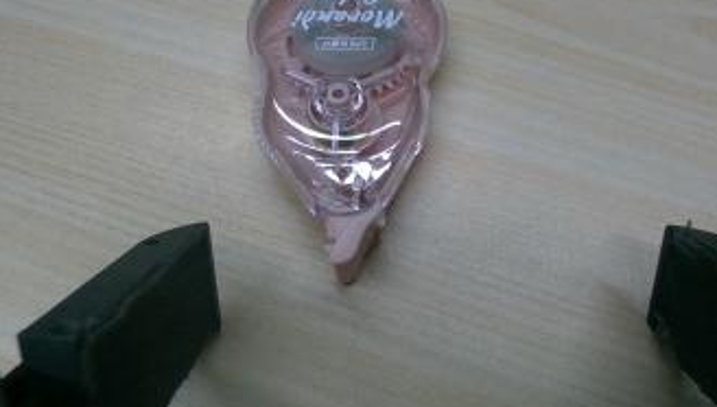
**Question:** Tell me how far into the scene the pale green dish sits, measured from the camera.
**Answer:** Not in the image

